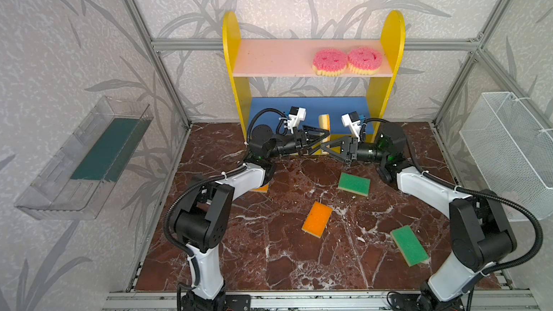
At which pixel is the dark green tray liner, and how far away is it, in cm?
(116, 145), 66.1 cm
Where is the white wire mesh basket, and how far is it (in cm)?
(535, 170), 62.3 cm
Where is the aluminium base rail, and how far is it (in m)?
(323, 310), 0.766 m
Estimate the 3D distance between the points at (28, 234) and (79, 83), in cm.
36.9
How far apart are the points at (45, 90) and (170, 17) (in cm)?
46.3
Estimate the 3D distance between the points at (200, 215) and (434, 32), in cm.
98.1
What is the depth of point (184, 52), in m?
1.00
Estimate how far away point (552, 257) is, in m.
0.72
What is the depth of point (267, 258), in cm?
84.8
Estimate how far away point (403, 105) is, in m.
1.23
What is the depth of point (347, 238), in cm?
89.1
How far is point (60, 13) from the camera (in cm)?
62.8
